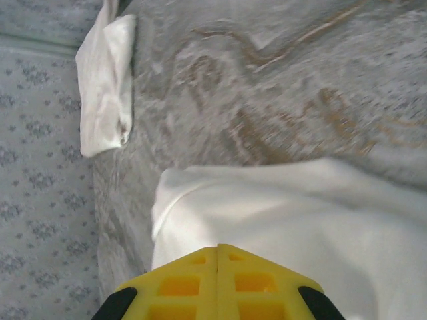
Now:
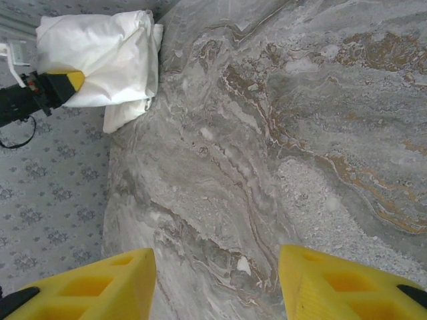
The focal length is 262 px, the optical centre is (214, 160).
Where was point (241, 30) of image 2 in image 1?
[259, 48]
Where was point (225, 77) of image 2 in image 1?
[234, 130]
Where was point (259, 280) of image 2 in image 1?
out of view
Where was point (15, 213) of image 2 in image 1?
out of view
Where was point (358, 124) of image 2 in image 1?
out of view
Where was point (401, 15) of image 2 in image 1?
out of view
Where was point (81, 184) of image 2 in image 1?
[67, 215]
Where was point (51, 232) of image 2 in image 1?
[38, 276]
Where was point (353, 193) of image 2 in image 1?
out of view
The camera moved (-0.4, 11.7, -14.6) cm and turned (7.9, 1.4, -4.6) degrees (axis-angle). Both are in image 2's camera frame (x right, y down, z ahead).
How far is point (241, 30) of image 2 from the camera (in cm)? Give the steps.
Match in image 1: (259, 48)
Lens distortion: small
Corrected for the turn = (259, 48) rotated by (-7.9, -1.4, 4.6) degrees = (257, 92)
Disparity in y = 92 − 30 = 62 px
Pixels from centre = 92 − 160 = -68 px
Depth = (focal length × move down − pixels from centre × move ahead) / disparity = (262 × 11.7 − (-68) × (-14.6)) / 62 = (3065.4 − 992.8) / 62 = 2072.6 / 62 = 33.4 cm
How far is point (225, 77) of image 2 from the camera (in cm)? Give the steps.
Match in image 1: (234, 130)
Lens distortion: small
Corrected for the turn = (234, 130) rotated by (-7.9, -1.4, 4.6) degrees = (228, 168)
Disparity in y = 168 − 77 = 91 px
Pixels from centre = 168 − 160 = 8 px
Depth = (focal length × move down − pixels from centre × move ahead) / disparity = (262 × 11.7 − 8 × (-14.6)) / 91 = (3065.4 − (-116.8)) / 91 = 3182.2 / 91 = 35.0 cm
